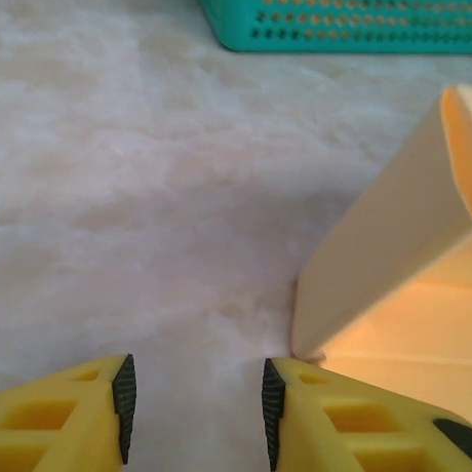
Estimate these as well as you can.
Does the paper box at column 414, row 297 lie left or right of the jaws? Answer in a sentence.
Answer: Relative to my fingers, the paper box at column 414, row 297 is on my right.
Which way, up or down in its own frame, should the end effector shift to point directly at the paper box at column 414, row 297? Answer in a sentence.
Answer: In the end effector's frame, pointing straight at the paper box at column 414, row 297 requires the gripper to move down.
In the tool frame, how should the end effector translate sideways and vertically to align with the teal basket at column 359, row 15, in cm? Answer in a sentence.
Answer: In gripper coordinates, pointing the fingers straight at the teal basket at column 359, row 15 calls for a shift of 11.6cm right and 8.4cm up.
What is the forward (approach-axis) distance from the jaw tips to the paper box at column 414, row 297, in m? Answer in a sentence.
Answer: In the gripper's forward direction, the gap from the tips to the paper box at column 414, row 297 measures 0.085m.
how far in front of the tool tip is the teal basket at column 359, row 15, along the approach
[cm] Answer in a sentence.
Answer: The forward offset of the teal basket at column 359, row 15 from the gripper's fingertips along the tool axis is 26.1cm.
